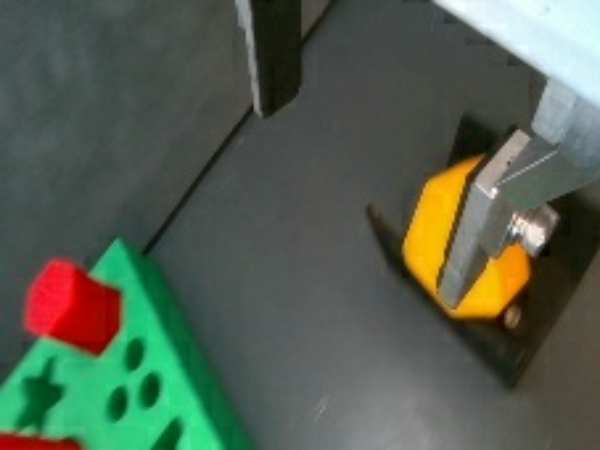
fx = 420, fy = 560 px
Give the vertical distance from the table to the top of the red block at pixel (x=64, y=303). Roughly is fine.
It reaches 0.10 m.

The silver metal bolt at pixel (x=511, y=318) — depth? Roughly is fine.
That's 0.29 m.

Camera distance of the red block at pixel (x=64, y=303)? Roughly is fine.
0.32 m, roughly.

